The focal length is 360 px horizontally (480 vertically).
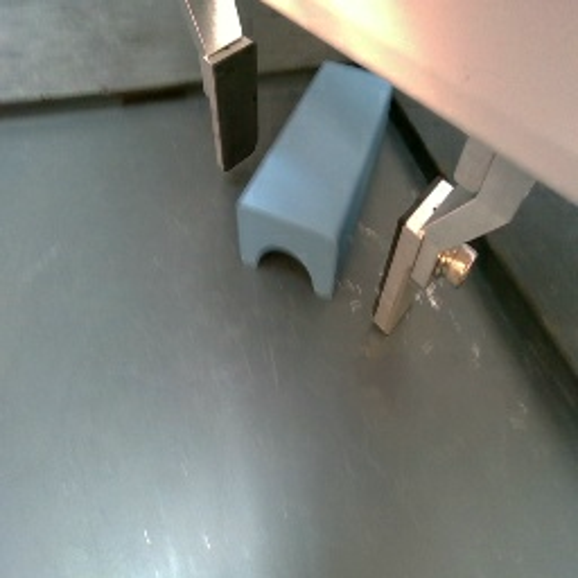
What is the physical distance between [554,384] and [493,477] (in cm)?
3.7

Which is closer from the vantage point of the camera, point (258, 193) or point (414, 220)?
point (414, 220)

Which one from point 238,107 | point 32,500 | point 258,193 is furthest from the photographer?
point 238,107

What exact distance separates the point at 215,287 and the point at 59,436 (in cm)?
6.3

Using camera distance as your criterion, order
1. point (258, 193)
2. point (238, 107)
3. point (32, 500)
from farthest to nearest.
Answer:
1. point (238, 107)
2. point (258, 193)
3. point (32, 500)

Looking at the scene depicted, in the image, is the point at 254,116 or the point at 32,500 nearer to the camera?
the point at 32,500

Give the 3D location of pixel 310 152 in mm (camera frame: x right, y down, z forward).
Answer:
(12, -44, 148)

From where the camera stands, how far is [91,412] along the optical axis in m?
0.112

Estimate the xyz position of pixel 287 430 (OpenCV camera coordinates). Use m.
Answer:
(0.002, 0.032, 0.110)

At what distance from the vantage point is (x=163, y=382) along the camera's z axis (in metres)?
0.118

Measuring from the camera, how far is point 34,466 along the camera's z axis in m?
0.103

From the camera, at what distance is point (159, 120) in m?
0.200

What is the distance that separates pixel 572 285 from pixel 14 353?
19.0 centimetres

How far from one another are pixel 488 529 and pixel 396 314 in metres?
0.053

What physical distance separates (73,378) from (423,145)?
6.66 inches

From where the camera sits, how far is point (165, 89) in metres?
0.206

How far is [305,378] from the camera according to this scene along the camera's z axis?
0.392ft

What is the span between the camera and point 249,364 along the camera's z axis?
12.2 cm

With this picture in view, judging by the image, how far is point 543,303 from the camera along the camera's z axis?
0.394 ft

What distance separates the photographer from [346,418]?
0.368ft

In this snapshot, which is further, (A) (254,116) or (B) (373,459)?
(A) (254,116)

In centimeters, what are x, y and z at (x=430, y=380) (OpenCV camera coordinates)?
(5.0, 2.3, 11.9)

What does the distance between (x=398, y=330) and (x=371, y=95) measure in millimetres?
92
